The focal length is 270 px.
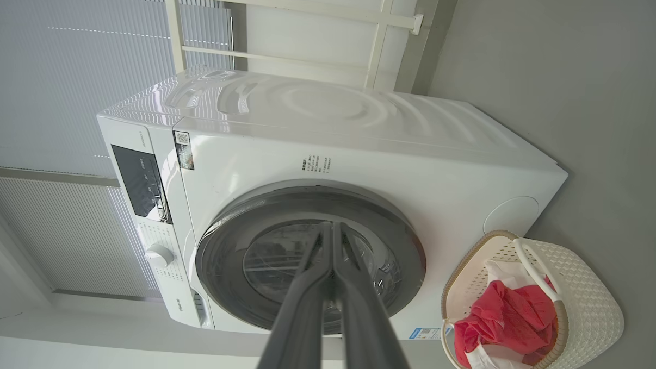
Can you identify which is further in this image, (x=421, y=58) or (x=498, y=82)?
(x=421, y=58)

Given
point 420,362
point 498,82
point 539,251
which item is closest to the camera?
point 539,251

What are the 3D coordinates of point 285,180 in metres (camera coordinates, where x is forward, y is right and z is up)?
(0.451, -0.072, 0.007)

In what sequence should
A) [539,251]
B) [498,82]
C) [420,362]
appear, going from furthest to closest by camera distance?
[420,362], [498,82], [539,251]

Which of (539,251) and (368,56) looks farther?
(368,56)

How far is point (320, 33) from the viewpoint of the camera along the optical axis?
1125 mm

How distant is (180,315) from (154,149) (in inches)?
19.06

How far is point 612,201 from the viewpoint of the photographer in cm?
40.4

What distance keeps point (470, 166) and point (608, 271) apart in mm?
260

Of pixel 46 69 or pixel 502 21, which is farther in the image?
pixel 46 69

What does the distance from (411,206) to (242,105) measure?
0.371 m

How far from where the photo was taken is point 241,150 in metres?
0.420

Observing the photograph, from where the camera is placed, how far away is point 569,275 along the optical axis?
14.66 inches

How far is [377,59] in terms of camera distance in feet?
3.683

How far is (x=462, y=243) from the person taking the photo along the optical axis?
55.0 centimetres

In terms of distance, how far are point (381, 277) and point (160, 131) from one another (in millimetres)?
495

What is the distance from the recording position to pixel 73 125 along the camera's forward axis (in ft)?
4.241

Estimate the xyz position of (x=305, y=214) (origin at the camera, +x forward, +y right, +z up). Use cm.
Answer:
(46.1, -4.0, -5.2)

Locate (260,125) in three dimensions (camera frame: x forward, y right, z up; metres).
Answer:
(0.444, -0.112, 0.098)

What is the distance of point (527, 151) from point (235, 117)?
0.534m

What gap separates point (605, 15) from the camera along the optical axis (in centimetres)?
42.4

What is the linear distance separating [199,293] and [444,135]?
62.7 centimetres

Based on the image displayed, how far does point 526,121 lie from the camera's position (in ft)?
1.939
